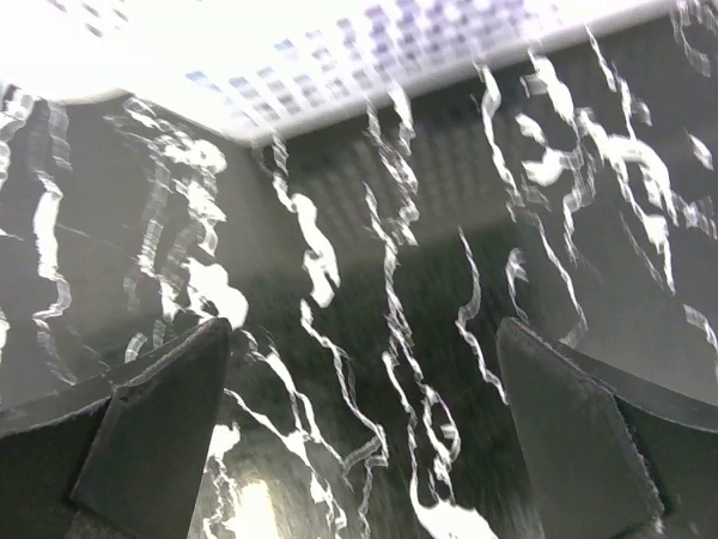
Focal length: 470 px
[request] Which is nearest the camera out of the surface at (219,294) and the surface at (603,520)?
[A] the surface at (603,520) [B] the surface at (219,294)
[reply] A
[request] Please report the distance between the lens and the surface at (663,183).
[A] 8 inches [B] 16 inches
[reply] A
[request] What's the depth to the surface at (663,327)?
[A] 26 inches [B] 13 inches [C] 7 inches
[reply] C
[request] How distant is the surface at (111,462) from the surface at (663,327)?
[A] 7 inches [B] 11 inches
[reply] A
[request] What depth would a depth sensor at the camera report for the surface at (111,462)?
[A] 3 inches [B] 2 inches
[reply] A
